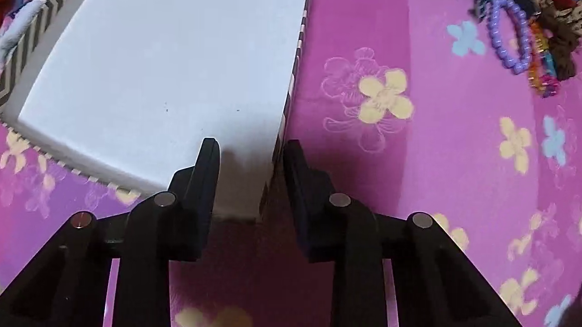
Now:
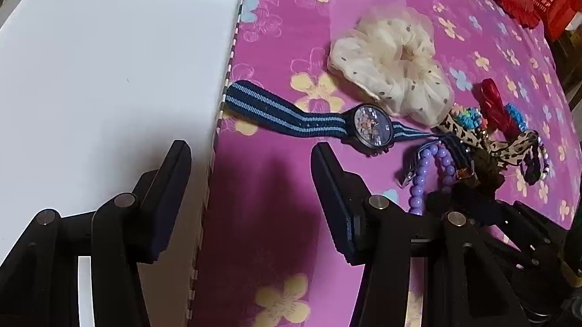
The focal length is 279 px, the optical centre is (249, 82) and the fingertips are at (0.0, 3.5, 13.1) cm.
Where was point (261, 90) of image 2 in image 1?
out of view
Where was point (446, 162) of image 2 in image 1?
[515, 10]
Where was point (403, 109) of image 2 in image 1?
out of view
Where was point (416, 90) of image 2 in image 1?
out of view
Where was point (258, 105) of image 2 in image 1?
out of view
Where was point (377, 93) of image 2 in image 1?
out of view
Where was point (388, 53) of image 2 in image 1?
out of view
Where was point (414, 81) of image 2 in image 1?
out of view
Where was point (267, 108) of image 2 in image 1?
out of view
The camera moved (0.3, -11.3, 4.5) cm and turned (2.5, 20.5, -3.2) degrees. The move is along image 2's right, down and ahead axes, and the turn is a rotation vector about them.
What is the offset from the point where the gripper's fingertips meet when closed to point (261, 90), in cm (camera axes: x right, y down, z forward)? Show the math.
In image 1: out of view, so can't triangulate
Depth ≈ 17.2 cm
Right of the camera = (x - centre x) × depth / focal length = (261 - 249) × 17.2 / 279 = 0.7 cm
Down from the camera = (y - centre y) × depth / focal length = (90 - 82) × 17.2 / 279 = 0.5 cm
Offset = (right, down, depth) - fingertips = (0.7, 0.5, 17.2) - (0.0, 3.5, 13.1) = (0.7, -3.0, 4.1) cm
Between the fingers? no
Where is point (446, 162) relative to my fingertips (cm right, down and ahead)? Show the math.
In image 1: (515, 10)
Lens distortion: too large to triangulate
Depth ≈ 18.7 cm
Right of the camera ≈ 16.8 cm
Down from the camera ≈ 6.9 cm
Offset = (right, down, depth) - fingertips = (16.8, 6.9, 18.7) - (0.0, 3.5, 13.1) = (16.8, 3.4, 5.6) cm
Between the fingers? no
